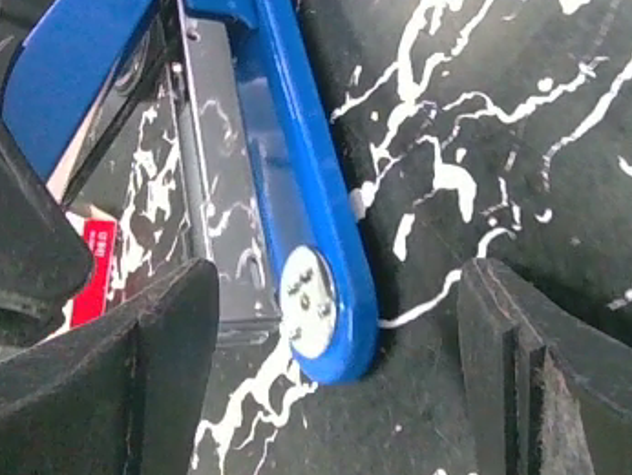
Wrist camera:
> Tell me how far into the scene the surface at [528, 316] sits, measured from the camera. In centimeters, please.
Around 10.5 cm
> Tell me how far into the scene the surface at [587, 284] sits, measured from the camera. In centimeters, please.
Around 13.3 cm
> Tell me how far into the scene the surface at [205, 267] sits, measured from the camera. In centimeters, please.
Around 14.2 cm
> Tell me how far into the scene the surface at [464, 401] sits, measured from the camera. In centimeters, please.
Around 15.6 cm
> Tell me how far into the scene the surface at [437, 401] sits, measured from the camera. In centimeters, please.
Around 16.4 cm
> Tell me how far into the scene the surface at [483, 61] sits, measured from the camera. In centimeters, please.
Around 15.6 cm
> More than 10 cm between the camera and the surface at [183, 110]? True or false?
True
